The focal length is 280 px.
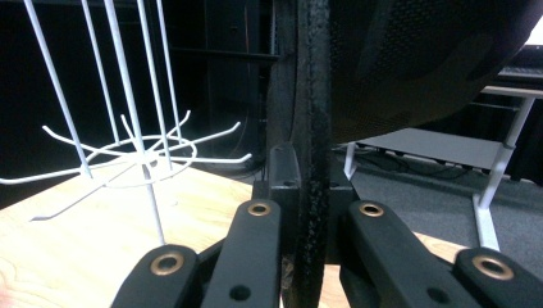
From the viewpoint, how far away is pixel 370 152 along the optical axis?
2.22 m

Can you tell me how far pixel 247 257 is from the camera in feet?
0.19

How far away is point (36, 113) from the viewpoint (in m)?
0.88

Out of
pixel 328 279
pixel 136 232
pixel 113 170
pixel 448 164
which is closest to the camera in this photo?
pixel 328 279

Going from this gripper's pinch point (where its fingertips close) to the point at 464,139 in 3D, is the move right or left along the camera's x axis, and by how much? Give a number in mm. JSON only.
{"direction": "right", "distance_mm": 1014}

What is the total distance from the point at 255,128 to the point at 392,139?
811 mm

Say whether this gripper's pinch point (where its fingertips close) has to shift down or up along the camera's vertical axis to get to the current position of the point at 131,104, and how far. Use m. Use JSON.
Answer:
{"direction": "up", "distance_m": 0.050}

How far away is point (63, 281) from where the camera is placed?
0.37 m

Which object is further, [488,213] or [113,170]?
[488,213]

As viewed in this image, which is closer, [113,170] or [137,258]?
[137,258]

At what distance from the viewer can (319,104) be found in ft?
0.21

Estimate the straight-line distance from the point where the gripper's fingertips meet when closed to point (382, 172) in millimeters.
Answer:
1978

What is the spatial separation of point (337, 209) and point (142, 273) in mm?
51

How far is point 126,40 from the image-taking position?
1.19 metres

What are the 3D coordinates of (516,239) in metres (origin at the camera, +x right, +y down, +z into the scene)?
(1.216, 0.424, 1.369)

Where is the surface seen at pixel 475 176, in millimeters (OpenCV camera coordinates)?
(1415, 158, 1909)

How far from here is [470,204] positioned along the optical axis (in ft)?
5.29

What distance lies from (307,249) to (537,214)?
211.8cm

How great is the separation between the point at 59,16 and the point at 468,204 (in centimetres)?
211.1

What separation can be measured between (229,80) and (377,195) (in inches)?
43.96

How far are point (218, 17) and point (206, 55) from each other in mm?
328

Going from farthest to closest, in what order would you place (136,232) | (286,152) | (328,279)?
(136,232) → (328,279) → (286,152)

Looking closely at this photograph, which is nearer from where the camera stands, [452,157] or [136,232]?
[136,232]

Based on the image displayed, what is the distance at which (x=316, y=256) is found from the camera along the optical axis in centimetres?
7.1

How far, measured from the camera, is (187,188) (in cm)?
58.4

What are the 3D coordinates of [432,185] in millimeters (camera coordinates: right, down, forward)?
(1045, 206, 1796)

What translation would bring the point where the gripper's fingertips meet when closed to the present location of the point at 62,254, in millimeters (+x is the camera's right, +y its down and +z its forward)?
(-322, 145, 302)
